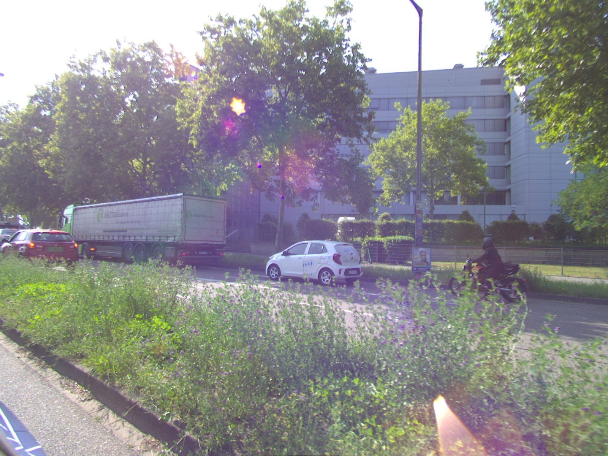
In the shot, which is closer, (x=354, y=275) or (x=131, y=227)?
(x=354, y=275)

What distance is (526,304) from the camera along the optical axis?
9218 millimetres

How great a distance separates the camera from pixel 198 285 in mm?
11563

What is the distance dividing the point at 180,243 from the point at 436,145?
25.6 metres

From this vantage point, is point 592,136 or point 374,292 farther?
point 592,136

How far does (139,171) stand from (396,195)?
24949 millimetres

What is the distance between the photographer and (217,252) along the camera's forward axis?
1942cm

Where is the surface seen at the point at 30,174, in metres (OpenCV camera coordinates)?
(-25.53, -4.80, 35.31)

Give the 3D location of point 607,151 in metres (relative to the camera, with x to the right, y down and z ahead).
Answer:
(10.16, -2.50, 12.72)

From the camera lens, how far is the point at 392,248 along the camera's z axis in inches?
986

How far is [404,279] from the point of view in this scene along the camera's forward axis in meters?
13.6

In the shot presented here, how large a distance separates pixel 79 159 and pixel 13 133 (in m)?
18.4

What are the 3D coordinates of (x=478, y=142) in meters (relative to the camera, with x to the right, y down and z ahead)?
(16.91, -8.06, 36.71)

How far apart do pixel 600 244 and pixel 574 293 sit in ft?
77.4

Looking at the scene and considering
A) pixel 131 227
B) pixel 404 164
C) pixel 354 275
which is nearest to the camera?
pixel 354 275

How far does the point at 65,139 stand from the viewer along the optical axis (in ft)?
86.3

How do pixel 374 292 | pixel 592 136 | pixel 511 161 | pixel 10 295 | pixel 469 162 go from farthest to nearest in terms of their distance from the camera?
pixel 511 161, pixel 469 162, pixel 592 136, pixel 374 292, pixel 10 295

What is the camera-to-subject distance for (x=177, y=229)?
1765 centimetres

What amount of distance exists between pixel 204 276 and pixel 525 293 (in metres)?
11.0

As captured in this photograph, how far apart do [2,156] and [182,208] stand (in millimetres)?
38841

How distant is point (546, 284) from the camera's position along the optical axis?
1062cm

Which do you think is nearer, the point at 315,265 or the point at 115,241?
the point at 315,265

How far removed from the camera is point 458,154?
34916 millimetres
